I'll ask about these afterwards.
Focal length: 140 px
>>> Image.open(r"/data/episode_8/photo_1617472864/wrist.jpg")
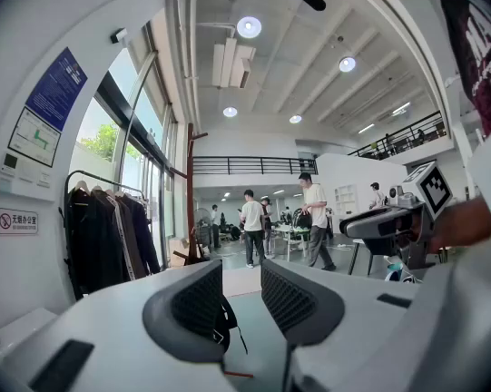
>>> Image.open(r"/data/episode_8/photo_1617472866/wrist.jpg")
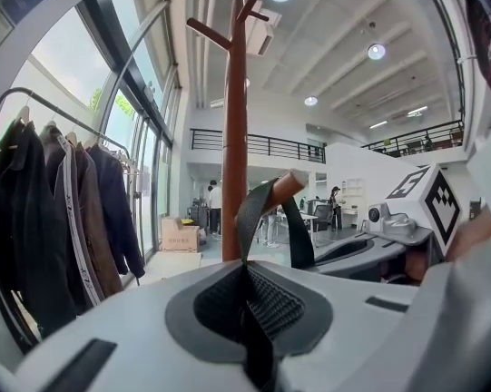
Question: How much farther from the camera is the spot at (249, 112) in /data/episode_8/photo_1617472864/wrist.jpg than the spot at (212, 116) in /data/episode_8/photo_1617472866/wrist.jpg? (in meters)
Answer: 1.10 m

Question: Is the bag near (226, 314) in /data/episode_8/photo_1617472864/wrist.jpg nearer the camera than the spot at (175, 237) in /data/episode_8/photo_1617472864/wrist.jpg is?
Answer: Yes

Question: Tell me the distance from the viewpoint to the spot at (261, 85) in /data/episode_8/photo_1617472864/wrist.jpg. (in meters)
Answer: 4.20 m

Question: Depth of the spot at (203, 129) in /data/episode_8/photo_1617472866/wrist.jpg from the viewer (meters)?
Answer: 4.55 m

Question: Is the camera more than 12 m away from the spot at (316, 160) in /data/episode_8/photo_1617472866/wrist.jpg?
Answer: No

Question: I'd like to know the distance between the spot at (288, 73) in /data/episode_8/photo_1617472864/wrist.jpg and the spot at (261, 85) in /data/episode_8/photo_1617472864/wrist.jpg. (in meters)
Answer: 1.07 m

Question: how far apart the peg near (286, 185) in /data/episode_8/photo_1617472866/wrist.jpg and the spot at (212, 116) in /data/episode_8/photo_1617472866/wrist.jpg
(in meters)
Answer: 5.52 m

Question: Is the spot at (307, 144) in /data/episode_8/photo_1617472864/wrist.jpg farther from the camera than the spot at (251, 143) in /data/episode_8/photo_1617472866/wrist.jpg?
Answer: Yes

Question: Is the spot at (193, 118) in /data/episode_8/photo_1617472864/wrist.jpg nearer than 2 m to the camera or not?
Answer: No

